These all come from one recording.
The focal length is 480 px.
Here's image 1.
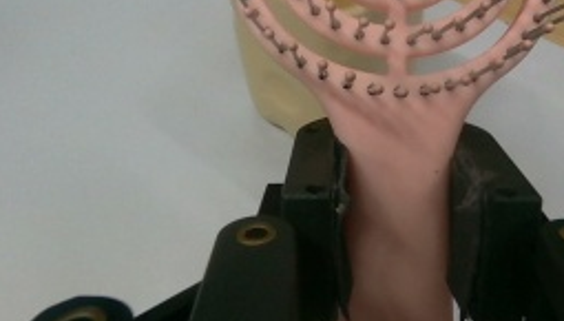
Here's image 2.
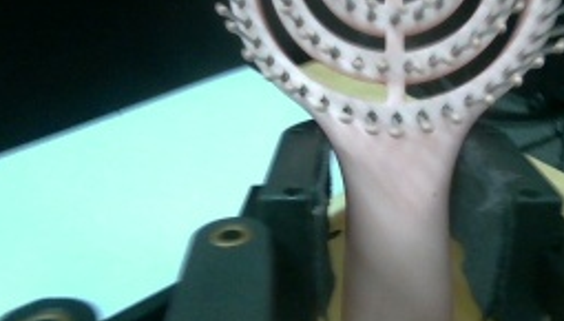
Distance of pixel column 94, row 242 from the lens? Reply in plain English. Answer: The camera is 11.6 inches from pixel column 94, row 242.
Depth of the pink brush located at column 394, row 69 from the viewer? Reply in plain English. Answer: The camera is 3.2 inches from the pink brush located at column 394, row 69.
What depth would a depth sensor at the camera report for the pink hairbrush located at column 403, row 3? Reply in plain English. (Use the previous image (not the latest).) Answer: Maybe 3.1 inches.
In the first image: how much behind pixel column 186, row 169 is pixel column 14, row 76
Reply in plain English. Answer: Pixel column 14, row 76 is farther by 2.4 inches.
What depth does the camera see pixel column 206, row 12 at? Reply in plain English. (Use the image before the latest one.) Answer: Its depth is about 14.9 inches.
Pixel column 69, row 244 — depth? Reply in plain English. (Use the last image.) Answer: Pixel column 69, row 244 sits about 11.6 inches away.
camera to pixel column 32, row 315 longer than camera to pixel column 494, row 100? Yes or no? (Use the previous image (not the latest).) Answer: no
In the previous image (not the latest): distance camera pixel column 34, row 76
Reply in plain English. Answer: Looks like 13.9 inches.
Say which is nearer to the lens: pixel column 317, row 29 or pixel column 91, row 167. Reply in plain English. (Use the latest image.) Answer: Pixel column 317, row 29.
